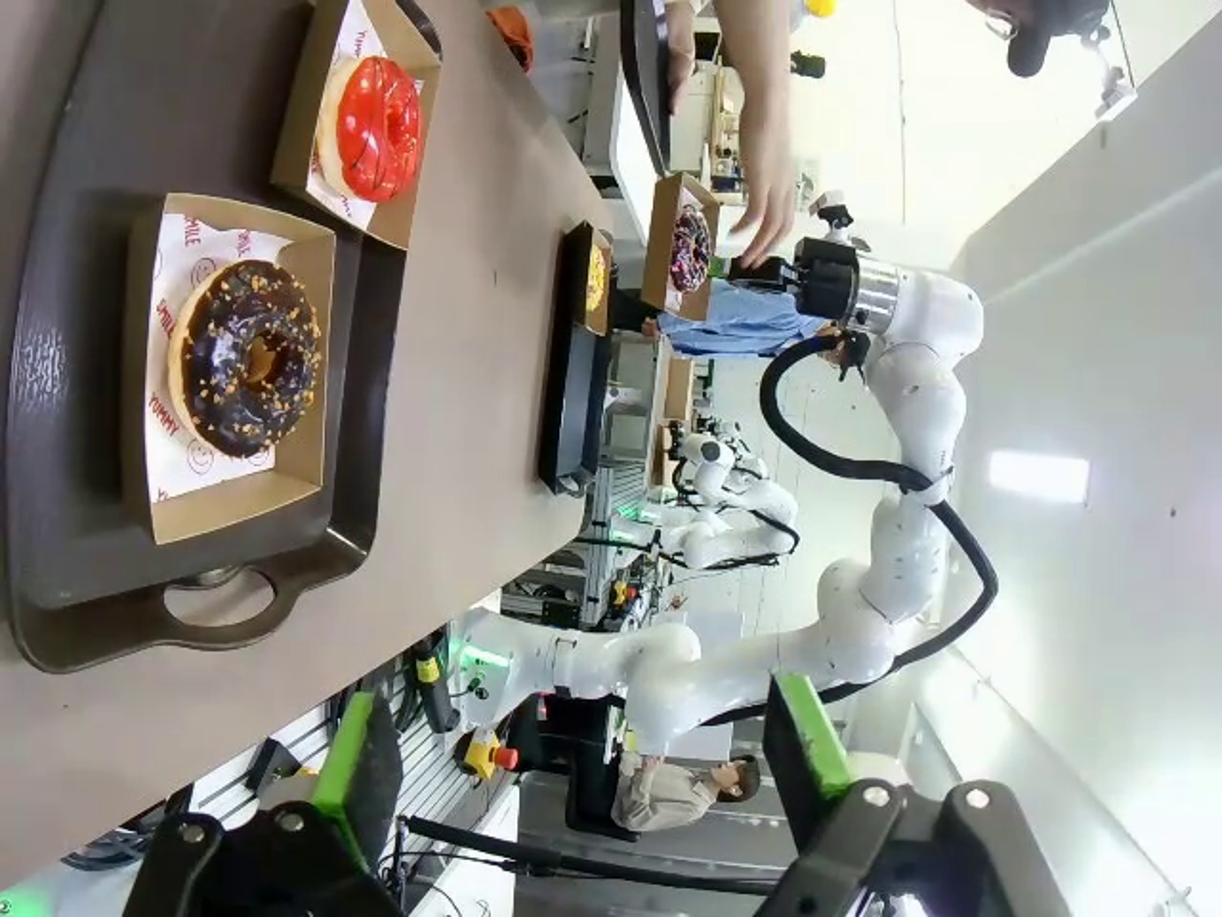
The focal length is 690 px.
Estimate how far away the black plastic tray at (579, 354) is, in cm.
99.9
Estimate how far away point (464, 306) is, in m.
0.649
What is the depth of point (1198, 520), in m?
1.616
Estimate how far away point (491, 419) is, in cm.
75.9
